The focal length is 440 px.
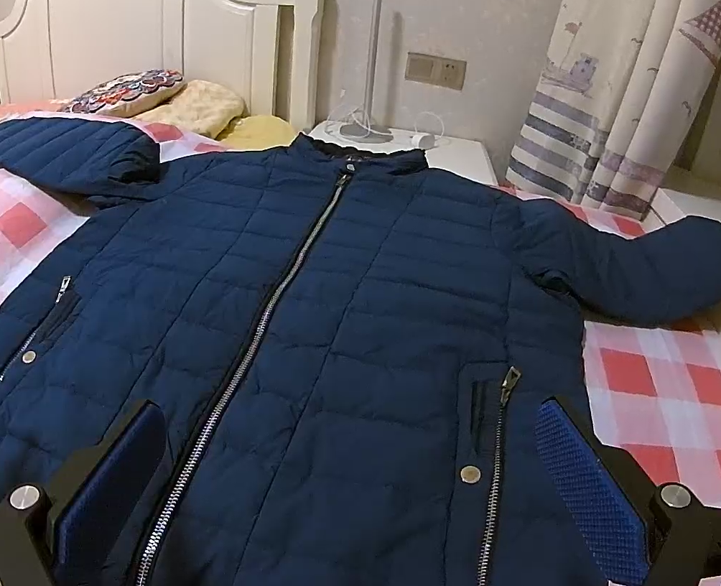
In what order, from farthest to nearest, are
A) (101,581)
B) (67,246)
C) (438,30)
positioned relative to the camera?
(438,30) → (67,246) → (101,581)

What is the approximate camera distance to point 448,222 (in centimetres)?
45.1

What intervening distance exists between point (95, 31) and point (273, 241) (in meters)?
1.276

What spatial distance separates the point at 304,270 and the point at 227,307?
77 mm

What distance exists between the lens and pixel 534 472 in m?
0.233

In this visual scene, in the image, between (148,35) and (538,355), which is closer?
(538,355)

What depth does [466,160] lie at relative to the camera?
1051 mm

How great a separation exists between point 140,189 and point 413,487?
0.416m

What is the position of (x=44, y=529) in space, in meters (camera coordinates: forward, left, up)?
(0.058, 0.058, -0.044)

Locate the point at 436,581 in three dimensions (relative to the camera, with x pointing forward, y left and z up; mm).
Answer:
(181, -37, -139)

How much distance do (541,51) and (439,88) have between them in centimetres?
30.6

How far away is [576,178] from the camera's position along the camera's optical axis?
0.849 meters

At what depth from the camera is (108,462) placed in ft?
0.257

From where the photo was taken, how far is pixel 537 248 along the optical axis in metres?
0.395

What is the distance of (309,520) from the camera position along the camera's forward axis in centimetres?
20.0

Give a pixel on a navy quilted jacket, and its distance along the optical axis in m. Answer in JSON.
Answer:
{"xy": [321, 351], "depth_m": 0.291}

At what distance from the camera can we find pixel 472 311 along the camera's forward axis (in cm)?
33.5

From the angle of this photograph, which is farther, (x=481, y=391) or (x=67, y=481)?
(x=481, y=391)
